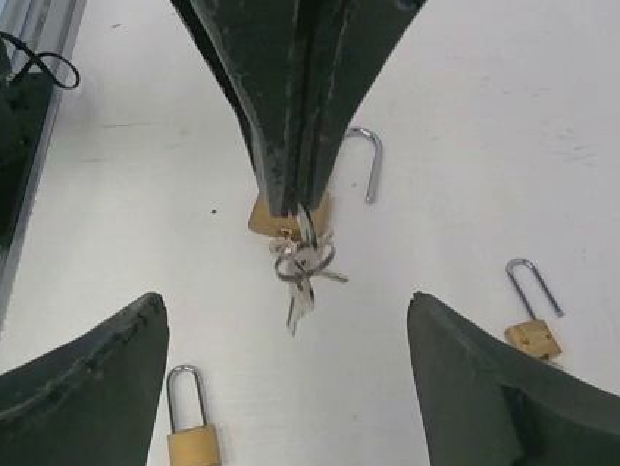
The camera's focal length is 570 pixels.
What's the spatial distance between the surface at (491, 78) and the surface at (600, 194)? No need to be exact.
16 cm
What's the spatial distance between the surface at (453, 34) and the surface at (373, 210)? No need to be exact.
24 cm
What's the spatial distance between the surface at (43, 284) and the surface at (146, 440)? No need to be exact.
35 cm
I want to know how far the surface at (453, 34) is from the camera. No need to be exact.
59 cm
Assess if the surface at (146, 440) is at a larger distance from the camera than the surface at (600, 194). Answer yes or no.
no
Where along the depth axis is the surface at (491, 78), counting from the camera? No need to be exact.
56 cm
